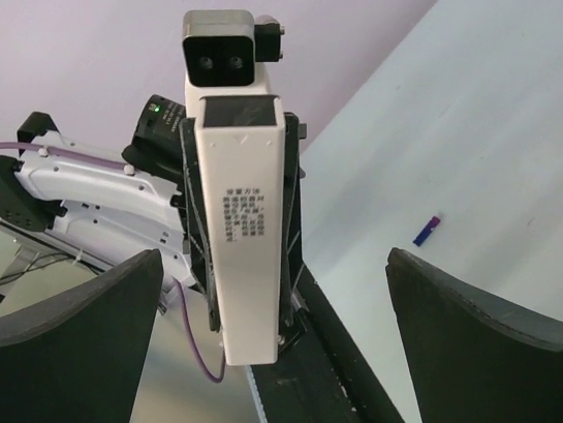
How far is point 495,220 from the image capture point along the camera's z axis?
1.480 feet

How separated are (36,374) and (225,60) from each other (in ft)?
0.699

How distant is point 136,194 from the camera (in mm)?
398

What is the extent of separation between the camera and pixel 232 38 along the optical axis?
0.767 ft

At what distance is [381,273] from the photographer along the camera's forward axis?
528 millimetres

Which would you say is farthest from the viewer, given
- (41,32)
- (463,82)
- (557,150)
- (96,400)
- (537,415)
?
(41,32)

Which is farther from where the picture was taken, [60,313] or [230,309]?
[230,309]

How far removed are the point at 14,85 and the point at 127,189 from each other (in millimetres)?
473

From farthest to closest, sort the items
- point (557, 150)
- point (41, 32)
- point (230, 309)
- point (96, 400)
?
1. point (41, 32)
2. point (557, 150)
3. point (230, 309)
4. point (96, 400)

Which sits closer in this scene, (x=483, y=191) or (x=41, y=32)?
(x=483, y=191)

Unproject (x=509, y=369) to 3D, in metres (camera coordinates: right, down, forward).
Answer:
(0.040, 0.028, 0.071)

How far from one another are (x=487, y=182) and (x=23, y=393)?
513mm

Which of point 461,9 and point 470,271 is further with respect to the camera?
point 461,9

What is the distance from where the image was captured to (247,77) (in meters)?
0.258

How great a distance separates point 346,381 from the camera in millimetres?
486

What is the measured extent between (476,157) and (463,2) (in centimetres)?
36.9

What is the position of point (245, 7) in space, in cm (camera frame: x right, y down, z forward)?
(-6.6, -36.9, 72.6)

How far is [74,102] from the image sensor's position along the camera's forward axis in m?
0.728

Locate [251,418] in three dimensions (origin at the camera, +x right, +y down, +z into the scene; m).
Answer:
(-0.041, 0.285, 0.555)

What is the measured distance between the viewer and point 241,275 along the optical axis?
18.5 centimetres

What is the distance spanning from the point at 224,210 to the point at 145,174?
0.264 metres

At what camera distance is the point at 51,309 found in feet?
0.288

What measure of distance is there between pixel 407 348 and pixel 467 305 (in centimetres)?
4.2
